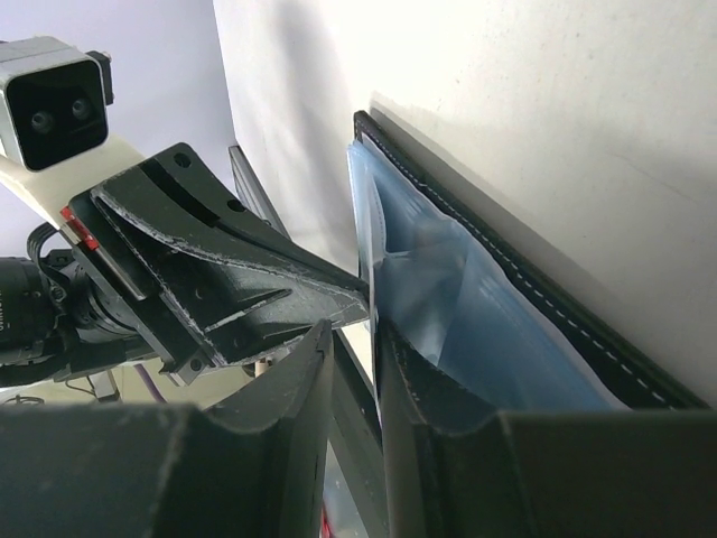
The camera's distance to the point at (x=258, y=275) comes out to 18.9 cm.
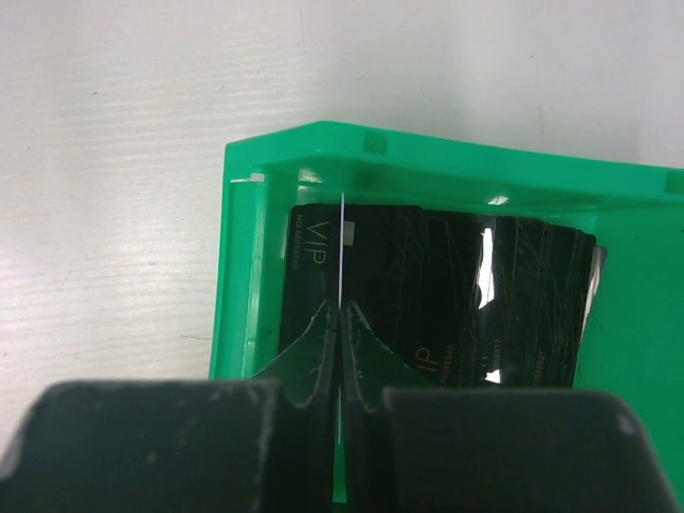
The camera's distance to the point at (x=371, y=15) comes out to 19.3 cm.
